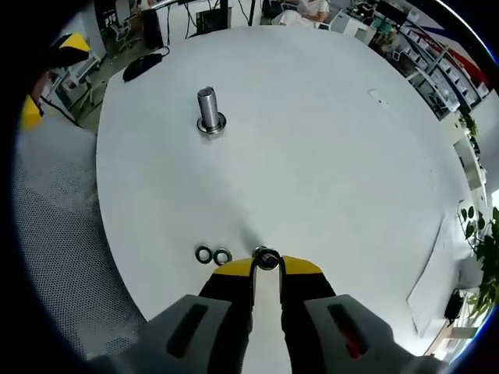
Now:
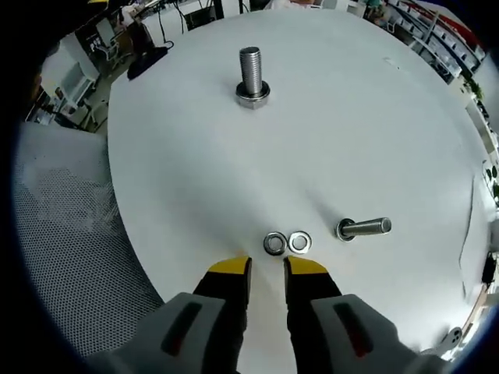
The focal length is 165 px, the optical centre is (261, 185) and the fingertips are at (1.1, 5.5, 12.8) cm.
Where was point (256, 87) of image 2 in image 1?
[213, 122]
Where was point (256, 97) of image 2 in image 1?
[213, 129]
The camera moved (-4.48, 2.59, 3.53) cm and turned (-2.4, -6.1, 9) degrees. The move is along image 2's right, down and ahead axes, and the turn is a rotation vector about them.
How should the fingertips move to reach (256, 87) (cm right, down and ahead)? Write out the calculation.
Same point in image 1: (213, 122)
Lens distortion: too large to triangulate
Depth ~ 14.8 cm
Right of the camera ~ -0.4 cm
Down from the camera ~ -10.0 cm
Offset = (right, down, depth) - fingertips = (-0.4, -10.0, 14.8) - (1.1, 5.5, 12.8) = (-1.5, -15.5, 2.0) cm
Between the fingers? no
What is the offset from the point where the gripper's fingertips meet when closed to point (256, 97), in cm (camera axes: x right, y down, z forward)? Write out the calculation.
Same point in image 1: (213, 129)
Lens distortion: too large to triangulate
Depth ~ 15.5 cm
Right of the camera ~ -0.4 cm
Down from the camera ~ -9.3 cm
Offset = (right, down, depth) - fingertips = (-0.4, -9.3, 15.5) - (1.1, 5.5, 12.8) = (-1.5, -14.8, 2.7) cm
Between the fingers? no
